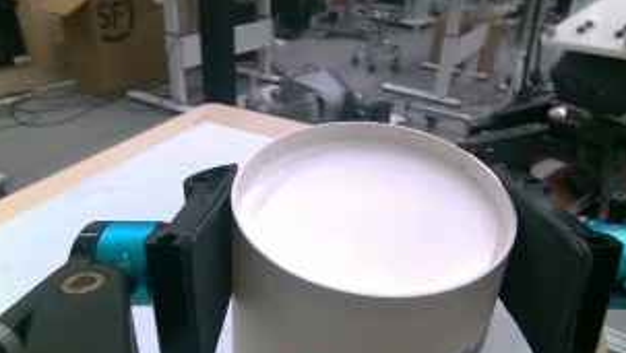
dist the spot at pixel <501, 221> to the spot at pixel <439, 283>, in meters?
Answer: Best guess: 0.021 meters.
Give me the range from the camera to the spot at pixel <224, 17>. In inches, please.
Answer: Roughly 53.6 inches from the viewpoint.
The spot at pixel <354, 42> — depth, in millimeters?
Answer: Maybe 4107 millimeters.
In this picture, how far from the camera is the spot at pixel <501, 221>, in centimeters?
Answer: 8.8 centimeters from the camera.
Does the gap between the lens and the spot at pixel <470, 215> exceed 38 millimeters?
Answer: Yes
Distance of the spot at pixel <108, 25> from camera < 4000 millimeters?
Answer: Yes
